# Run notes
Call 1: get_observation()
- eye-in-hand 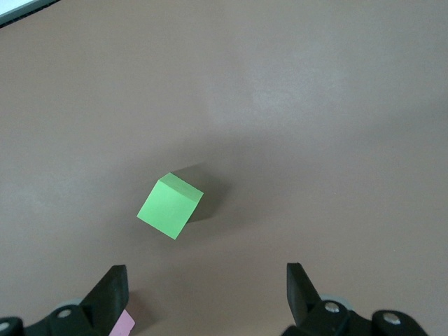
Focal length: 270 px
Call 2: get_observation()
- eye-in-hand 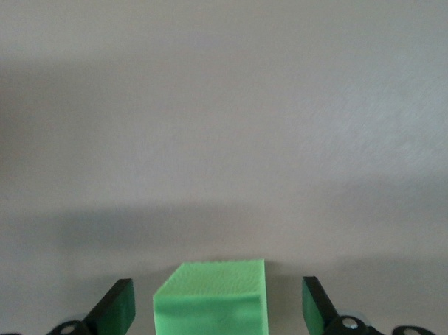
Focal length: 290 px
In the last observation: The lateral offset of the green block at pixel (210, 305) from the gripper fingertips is 0.3 cm to the left.
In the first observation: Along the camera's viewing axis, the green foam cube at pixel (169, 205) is 36.3 cm out.
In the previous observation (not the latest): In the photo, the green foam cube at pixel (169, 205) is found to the left of the gripper.
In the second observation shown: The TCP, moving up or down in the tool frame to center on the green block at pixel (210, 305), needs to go 0.1 cm down.
